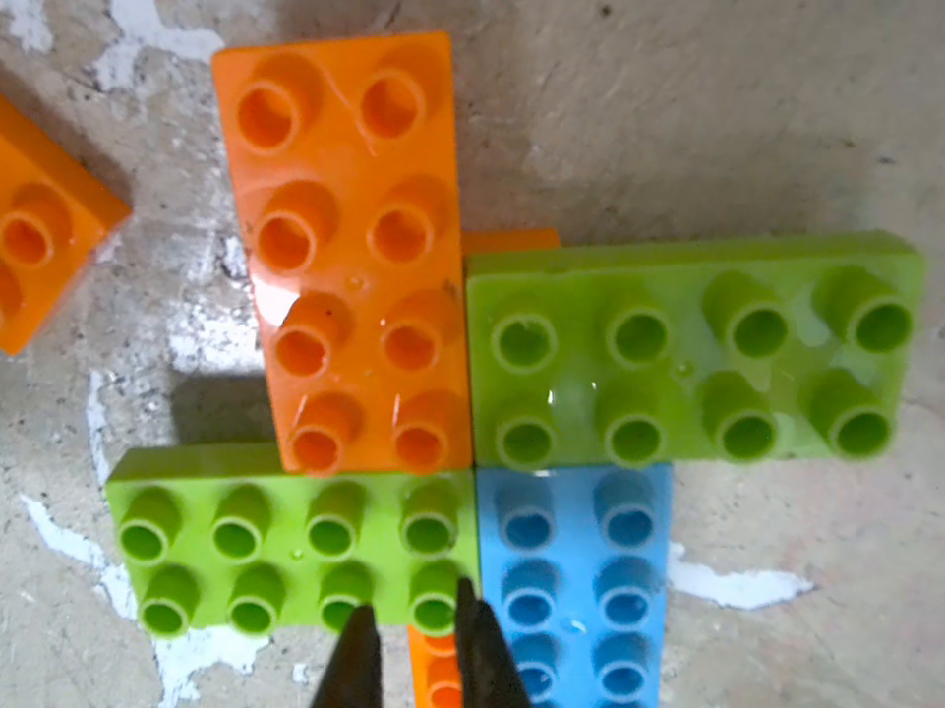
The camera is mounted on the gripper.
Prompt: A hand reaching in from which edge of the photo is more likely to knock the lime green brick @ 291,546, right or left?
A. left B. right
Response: A. left

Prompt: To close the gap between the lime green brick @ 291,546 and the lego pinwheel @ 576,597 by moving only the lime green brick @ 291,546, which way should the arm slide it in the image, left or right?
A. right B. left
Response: A. right

